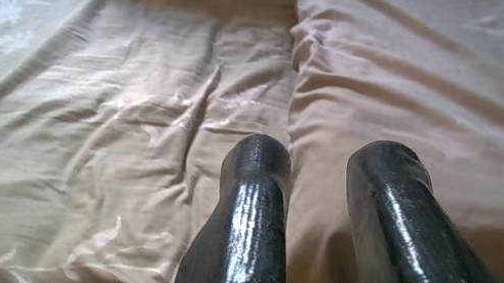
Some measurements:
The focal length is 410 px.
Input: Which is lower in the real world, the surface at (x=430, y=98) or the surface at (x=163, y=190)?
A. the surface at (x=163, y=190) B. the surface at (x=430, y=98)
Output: A. the surface at (x=163, y=190)
